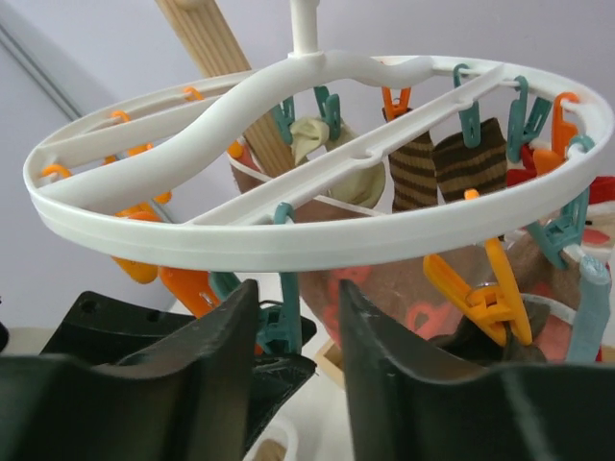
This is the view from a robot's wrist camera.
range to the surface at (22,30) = 0.749 m.
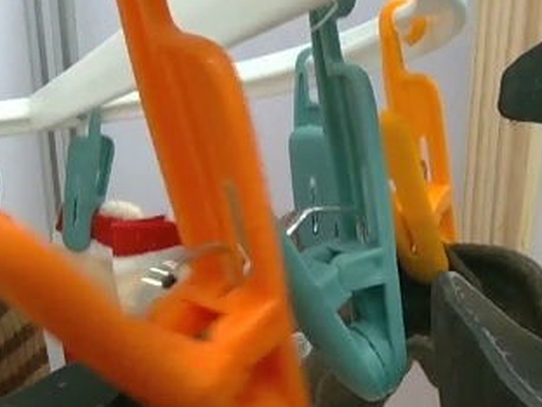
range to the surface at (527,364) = 0.090 m.
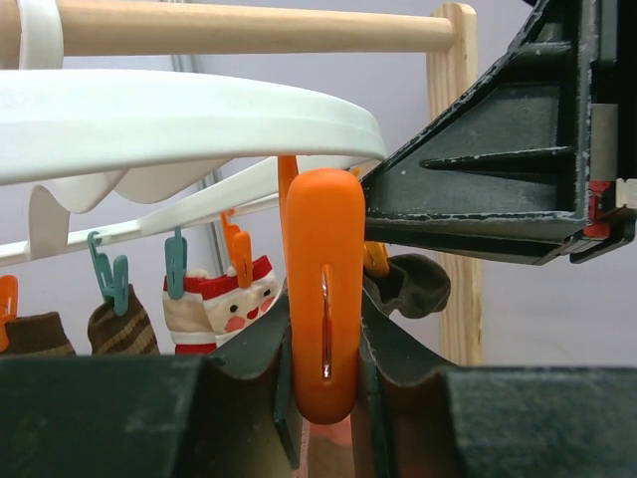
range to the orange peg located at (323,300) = 0.084 m.
